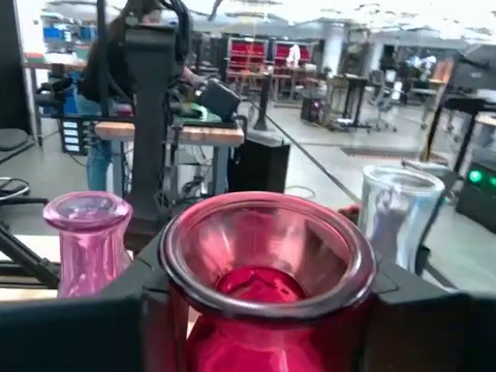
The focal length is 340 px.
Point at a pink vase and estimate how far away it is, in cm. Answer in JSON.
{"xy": [268, 258], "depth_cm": 9.8}
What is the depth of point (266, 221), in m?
0.096
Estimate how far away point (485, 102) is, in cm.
331.0
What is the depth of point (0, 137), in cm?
235.4
